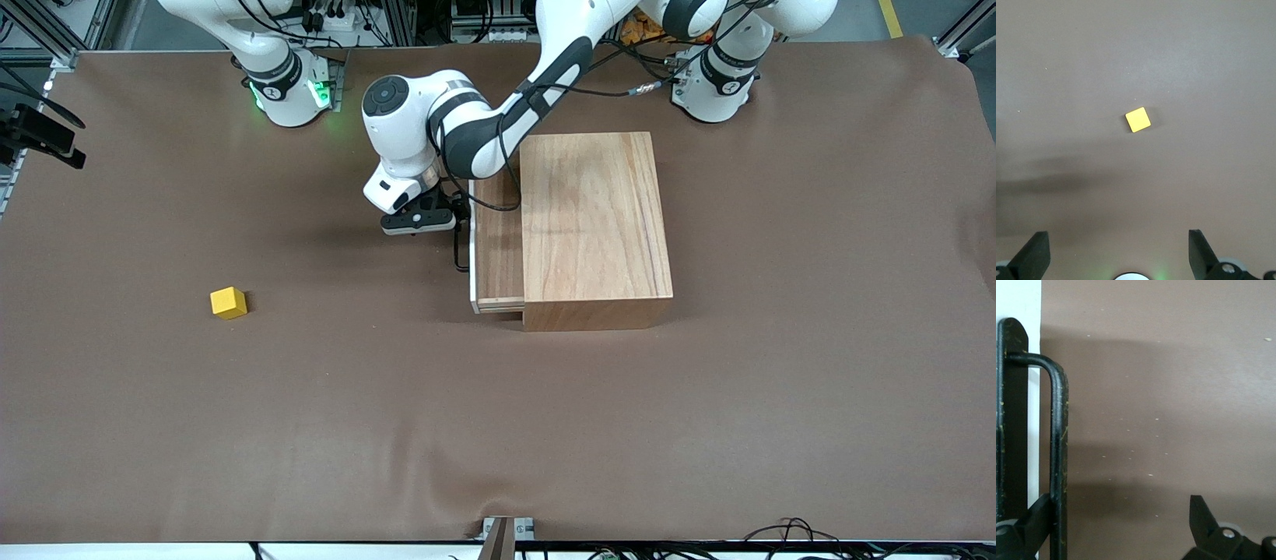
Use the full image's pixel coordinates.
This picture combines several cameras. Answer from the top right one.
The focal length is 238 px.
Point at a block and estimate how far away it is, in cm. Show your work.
Position in the image: (1138, 120)
Endpoints: (1134, 110), (1142, 129)
Size in the image = √((1142 - 1134)² + (129 - 110)²) = 21 px
True size ≈ 5.1 cm
Depth = focal length · true size / size in the image = 238 · 5.1 / 21 = 57.8 cm
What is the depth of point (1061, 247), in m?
0.722
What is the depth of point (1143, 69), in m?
0.614
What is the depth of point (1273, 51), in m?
0.601
